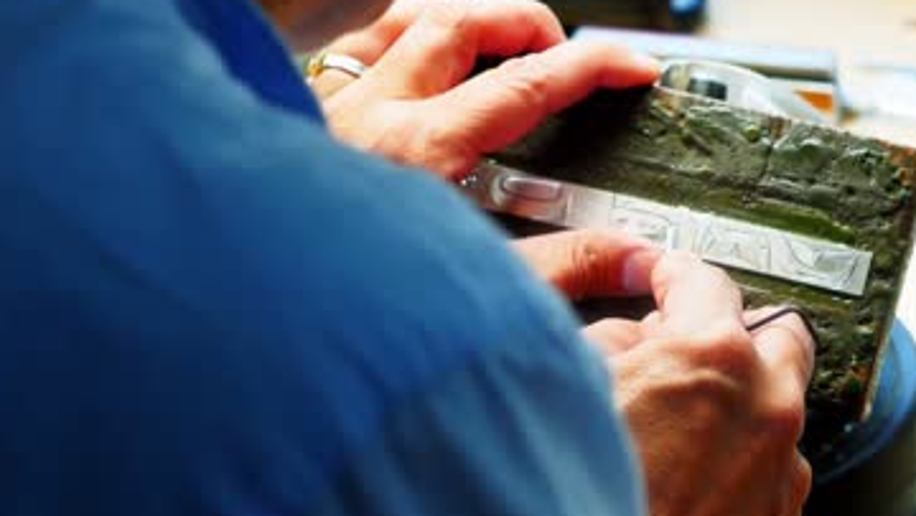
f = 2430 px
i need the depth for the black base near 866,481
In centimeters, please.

72.6

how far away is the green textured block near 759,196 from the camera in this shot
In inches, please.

29.1

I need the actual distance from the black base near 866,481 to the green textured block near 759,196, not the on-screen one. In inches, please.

3.6

